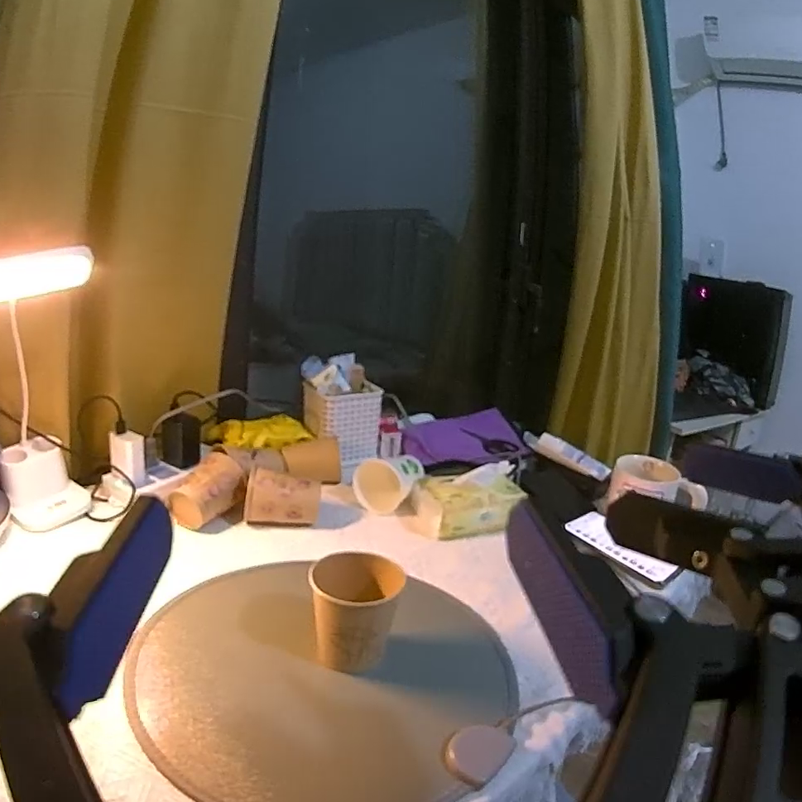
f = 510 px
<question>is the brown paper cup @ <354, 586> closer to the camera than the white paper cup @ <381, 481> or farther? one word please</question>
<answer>Closer.</answer>
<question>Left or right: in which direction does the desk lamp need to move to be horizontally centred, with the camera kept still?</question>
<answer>Right.</answer>
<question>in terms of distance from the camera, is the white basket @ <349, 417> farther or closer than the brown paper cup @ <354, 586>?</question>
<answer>Farther.</answer>
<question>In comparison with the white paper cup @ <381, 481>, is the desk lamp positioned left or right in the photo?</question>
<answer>Left.</answer>
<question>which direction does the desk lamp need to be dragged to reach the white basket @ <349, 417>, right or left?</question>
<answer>Right.</answer>
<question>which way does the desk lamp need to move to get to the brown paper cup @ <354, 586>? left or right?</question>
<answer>Right.</answer>
